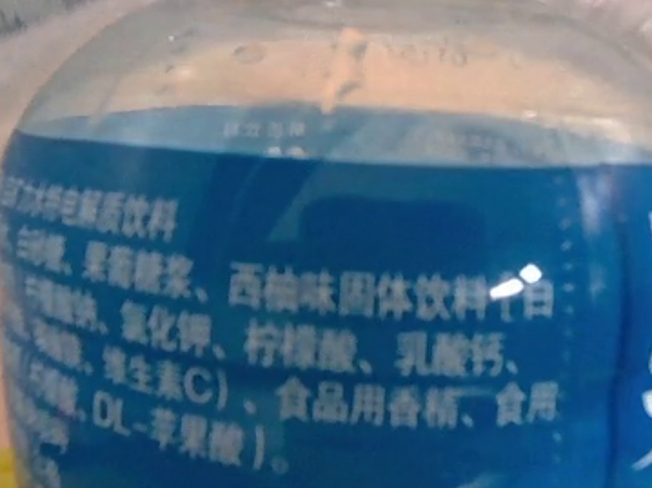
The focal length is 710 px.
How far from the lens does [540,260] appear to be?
54 millimetres

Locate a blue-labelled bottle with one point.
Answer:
[358,351]

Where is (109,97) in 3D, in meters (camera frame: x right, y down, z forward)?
(-0.020, -0.014, 0.066)

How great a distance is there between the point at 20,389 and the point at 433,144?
0.138 ft

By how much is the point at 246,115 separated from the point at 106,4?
31.9 centimetres

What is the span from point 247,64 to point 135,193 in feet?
0.055

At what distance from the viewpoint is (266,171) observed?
0.056 meters

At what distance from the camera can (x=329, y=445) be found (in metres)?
0.053

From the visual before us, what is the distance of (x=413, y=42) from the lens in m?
0.067

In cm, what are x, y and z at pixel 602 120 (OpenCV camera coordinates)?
(2.4, -1.1, 6.2)

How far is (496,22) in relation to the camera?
7.0 centimetres

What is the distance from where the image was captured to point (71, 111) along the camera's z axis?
0.218ft

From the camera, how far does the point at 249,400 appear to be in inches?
2.12

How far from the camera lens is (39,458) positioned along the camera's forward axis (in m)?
0.063
